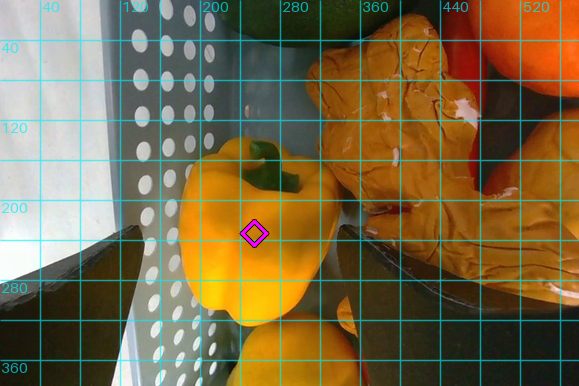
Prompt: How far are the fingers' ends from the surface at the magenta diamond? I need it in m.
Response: 0.018 meters

